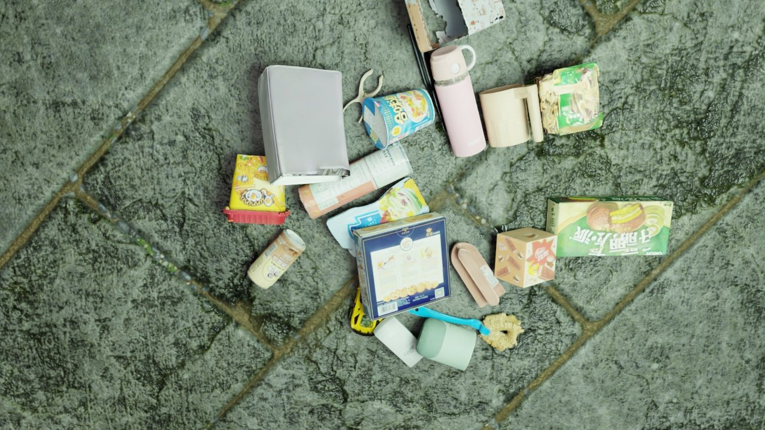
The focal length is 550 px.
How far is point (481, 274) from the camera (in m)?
1.085
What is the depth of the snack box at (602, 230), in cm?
111.9
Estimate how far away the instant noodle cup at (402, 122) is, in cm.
101.2
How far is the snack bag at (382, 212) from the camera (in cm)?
108.4
